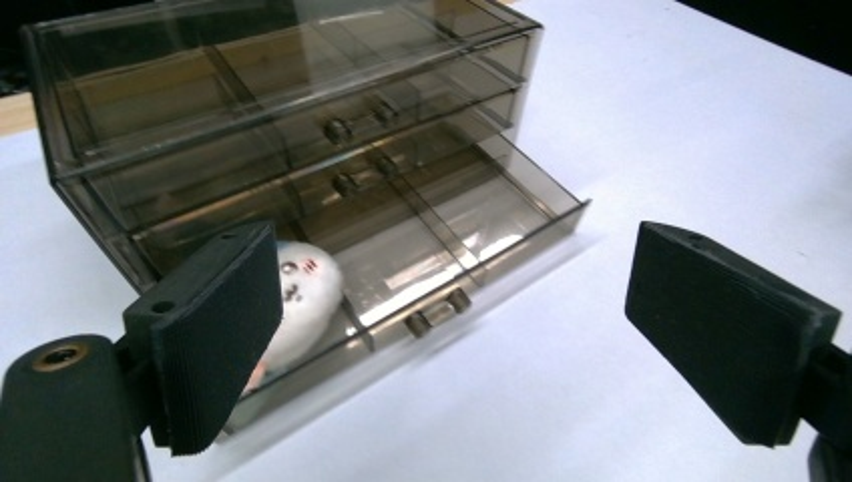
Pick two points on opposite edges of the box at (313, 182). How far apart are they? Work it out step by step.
True size: about 22.5 cm
Edge pixels: (94, 237), (509, 135)
Apparent size = sqrt((509 - 94)^2 + (237 - 135)^2) = 427 px
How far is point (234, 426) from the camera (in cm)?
18.9
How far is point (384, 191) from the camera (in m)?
0.287
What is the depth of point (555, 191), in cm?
26.9
